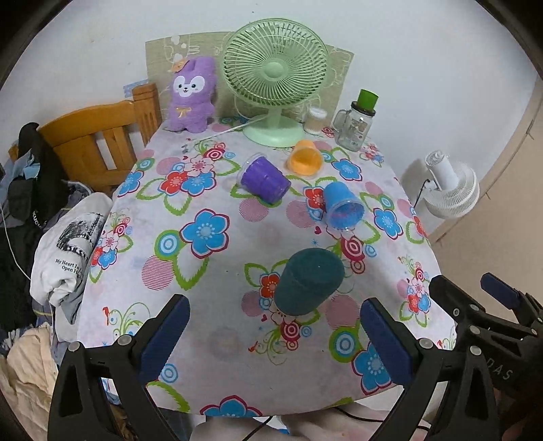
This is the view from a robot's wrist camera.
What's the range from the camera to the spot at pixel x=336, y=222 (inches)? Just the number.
15.2
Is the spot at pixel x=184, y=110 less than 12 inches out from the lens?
no
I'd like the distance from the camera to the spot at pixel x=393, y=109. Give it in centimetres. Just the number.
55.3
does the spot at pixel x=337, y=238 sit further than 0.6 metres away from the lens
no
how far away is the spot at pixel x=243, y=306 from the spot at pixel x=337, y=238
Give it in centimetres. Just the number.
20.5
